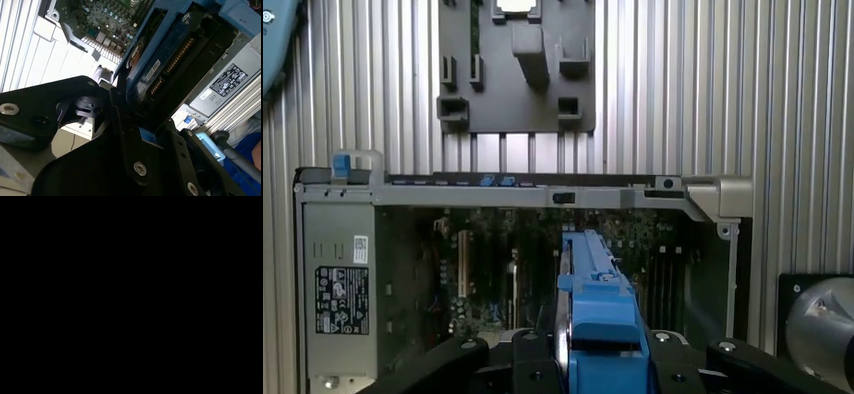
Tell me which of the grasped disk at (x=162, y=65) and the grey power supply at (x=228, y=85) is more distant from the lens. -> The grey power supply is the more distant one.
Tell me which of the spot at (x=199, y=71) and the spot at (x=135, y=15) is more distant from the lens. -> The spot at (x=135, y=15) is the more distant one.
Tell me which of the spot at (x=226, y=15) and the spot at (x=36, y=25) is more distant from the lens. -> The spot at (x=36, y=25) is the more distant one.
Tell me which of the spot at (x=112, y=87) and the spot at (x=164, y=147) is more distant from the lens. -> The spot at (x=112, y=87) is the more distant one.
